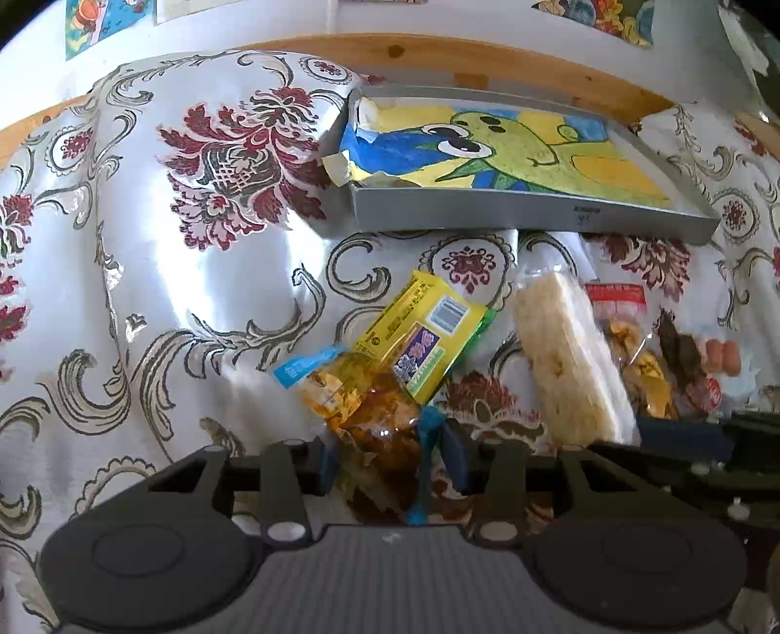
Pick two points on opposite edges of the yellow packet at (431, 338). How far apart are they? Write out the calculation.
True span ≈ 4.7 cm
Opposite edges: (390, 304), (455, 358)
Span in pixels = √((455 − 390)² + (358 − 304)²) = 85 px
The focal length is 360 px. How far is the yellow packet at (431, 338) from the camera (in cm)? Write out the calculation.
Depth = focal length × true span / span in pixels = 360 × 4.7 / 85 = 19.9 cm
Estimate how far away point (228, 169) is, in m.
0.23
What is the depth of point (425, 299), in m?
0.21
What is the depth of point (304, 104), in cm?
27.1
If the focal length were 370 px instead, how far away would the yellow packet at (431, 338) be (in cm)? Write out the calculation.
Depth = focal length × true span / span in pixels = 370 × 4.7 / 85 = 20.5 cm
